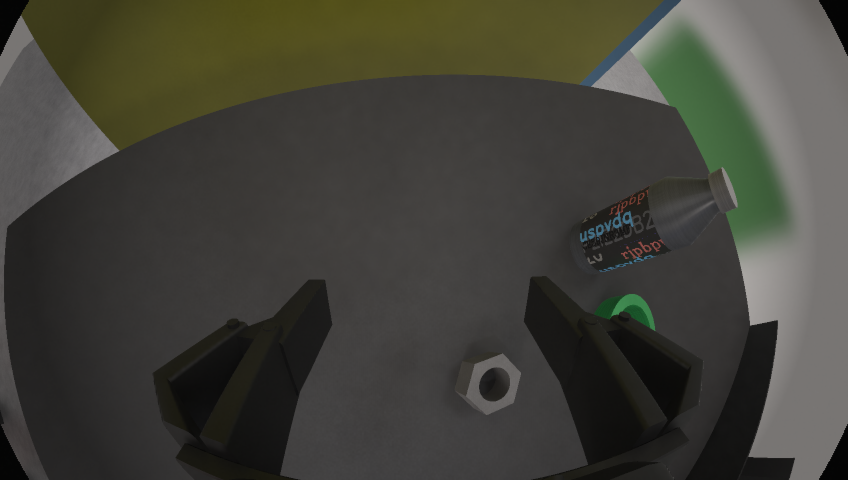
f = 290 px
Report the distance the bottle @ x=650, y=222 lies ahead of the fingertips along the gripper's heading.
0.047 m
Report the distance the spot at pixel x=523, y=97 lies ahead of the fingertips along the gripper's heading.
0.218 m
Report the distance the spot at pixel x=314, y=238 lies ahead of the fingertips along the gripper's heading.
0.069 m
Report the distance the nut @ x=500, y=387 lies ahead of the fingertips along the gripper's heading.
0.033 m
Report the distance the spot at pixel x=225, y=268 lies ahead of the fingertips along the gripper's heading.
0.040 m
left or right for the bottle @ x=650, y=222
right
